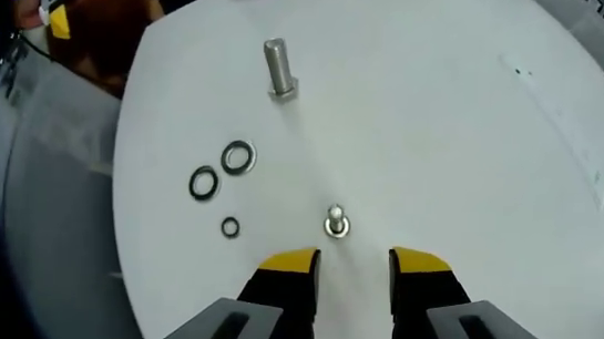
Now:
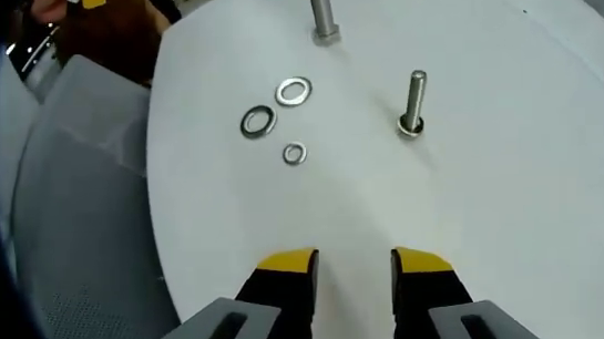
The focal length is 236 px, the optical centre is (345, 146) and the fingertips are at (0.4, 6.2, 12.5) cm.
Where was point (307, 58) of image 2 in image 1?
[259, 116]
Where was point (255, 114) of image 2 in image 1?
[202, 176]
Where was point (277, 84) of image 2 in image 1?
[225, 147]
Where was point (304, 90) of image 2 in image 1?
[249, 157]
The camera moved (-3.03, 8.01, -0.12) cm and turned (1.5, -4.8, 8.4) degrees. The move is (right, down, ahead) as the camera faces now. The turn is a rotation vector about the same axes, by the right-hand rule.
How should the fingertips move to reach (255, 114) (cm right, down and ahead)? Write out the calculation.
Match in image 1: (202, 176)
Lens distortion: too large to triangulate
Depth by eye ≈ 20.5 cm
Right of the camera ≈ -8.3 cm
Down from the camera ≈ -3.0 cm
Offset = (right, down, depth) - fingertips = (-8.3, -3.0, 20.5) - (0.4, 6.2, 12.5) = (-8.7, -9.2, 8.0) cm
Between the fingers? no
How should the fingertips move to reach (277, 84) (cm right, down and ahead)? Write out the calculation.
Match in image 1: (225, 147)
Lens distortion: small
Corrected for the turn = (225, 147) rotated by (-1.5, 4.8, -8.4) degrees = (251, 168)
Shift in y = 168 - 84 = 84 px
Pixels from centre = 168 - 146 = 22 px
Depth = (focal length × move down - pixels from centre × move ahead) / shift = (236 × 8.01 - 22 × (-0.12)) / 84 = (1890.36 - (-2.64)) / 84 = 1893 / 84 = 22.5 cm
Right of the camera ≈ -6.8 cm
Down from the camera ≈ -6.3 cm
Offset = (right, down, depth) - fingertips = (-6.8, -6.3, 22.5) - (0.4, 6.2, 12.5) = (-7.2, -12.5, 10.0) cm
Between the fingers? no
